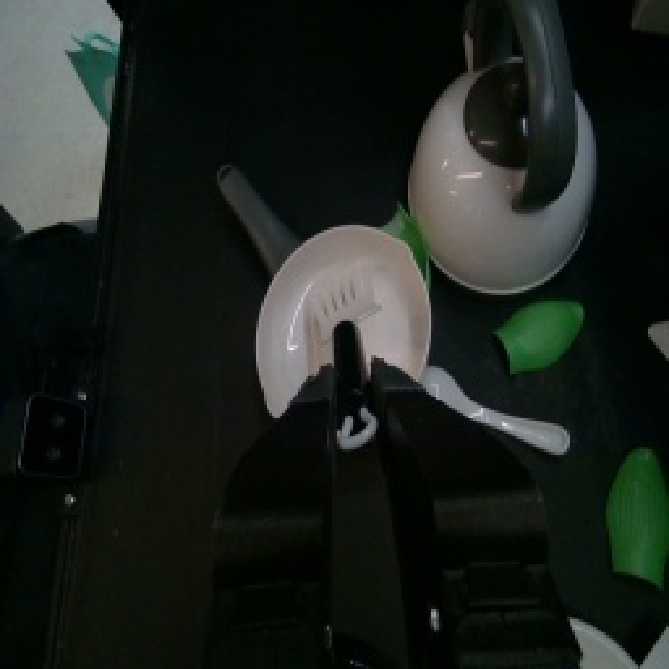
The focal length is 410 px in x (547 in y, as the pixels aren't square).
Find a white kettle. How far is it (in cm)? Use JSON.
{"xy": [503, 179], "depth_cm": 24.2}
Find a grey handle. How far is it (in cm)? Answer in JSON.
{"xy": [273, 241], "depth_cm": 32.1}
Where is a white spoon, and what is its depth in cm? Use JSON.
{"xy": [550, 437], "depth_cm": 26.3}
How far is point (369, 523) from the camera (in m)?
0.272
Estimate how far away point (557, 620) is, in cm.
6.7
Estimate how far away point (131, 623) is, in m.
0.277
